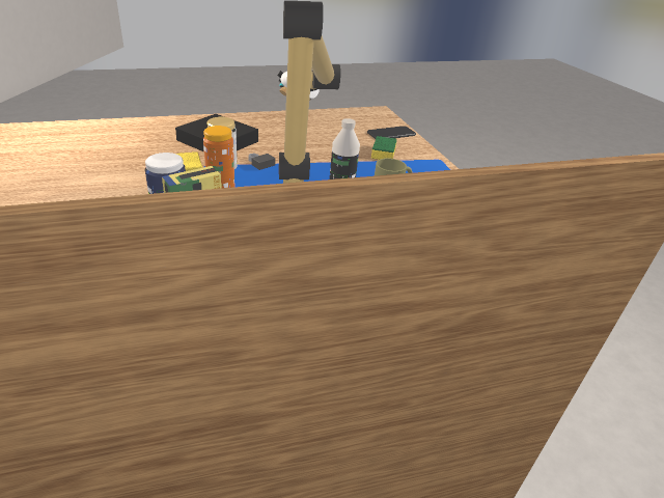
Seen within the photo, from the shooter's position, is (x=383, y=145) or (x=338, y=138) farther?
(x=383, y=145)

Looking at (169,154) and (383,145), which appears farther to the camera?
(383,145)

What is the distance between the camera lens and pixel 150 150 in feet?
4.248

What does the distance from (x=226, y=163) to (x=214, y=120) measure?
0.535ft

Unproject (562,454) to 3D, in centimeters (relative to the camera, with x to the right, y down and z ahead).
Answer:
(78.1, 69.9, 170.7)

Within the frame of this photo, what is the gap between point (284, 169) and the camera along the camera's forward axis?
40.01 inches

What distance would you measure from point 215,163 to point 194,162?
140mm

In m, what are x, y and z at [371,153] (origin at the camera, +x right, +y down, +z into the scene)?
(0.109, -0.265, 1.350)

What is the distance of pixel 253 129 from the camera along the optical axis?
1.368m

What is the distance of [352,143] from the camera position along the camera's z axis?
109.6cm

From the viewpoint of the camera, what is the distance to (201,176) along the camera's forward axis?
828 mm

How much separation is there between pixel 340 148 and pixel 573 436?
4.552 ft

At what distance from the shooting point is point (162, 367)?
658mm

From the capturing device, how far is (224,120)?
3.863ft

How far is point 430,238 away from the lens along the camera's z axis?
66.9 cm

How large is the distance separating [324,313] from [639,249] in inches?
21.03

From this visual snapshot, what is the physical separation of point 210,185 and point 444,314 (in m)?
0.451

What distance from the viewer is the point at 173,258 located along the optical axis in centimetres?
56.2

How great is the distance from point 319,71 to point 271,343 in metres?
0.659

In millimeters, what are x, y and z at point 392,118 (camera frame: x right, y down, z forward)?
(201, -433, 1632)
